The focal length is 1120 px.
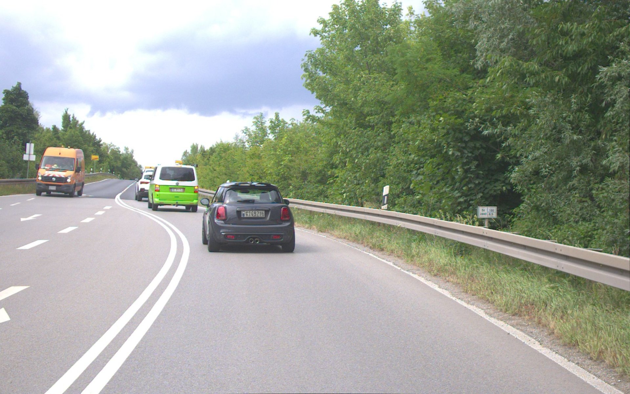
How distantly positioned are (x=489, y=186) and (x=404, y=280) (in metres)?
11.4

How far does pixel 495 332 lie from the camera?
1087 centimetres

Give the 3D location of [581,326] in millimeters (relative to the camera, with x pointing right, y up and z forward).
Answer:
(2380, -1172, 9974)

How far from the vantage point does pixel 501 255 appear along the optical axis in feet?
56.2

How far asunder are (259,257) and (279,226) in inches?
43.6

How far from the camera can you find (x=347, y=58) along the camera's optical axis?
41.2 meters

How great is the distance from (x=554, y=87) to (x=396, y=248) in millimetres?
4619

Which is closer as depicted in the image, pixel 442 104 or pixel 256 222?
pixel 256 222

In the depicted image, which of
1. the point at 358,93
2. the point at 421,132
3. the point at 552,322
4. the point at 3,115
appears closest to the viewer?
the point at 552,322

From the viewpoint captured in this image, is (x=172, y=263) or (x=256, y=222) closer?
(x=172, y=263)

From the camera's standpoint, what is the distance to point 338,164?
4465 cm

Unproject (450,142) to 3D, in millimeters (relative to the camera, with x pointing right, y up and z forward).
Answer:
(3296, 1216, 26916)

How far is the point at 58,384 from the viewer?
8.07m

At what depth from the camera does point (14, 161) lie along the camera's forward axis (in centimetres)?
6797

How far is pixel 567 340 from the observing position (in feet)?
33.6

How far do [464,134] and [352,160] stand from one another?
51.6ft

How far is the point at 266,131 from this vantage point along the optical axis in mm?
61667

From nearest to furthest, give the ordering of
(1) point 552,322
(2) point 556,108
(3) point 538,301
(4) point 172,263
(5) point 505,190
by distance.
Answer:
(1) point 552,322
(3) point 538,301
(4) point 172,263
(2) point 556,108
(5) point 505,190

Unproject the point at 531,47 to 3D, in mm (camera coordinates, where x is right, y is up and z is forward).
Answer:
(4577, 3032, 23526)

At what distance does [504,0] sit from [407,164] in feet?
37.4

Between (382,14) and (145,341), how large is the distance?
26956 millimetres

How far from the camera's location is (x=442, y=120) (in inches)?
1068
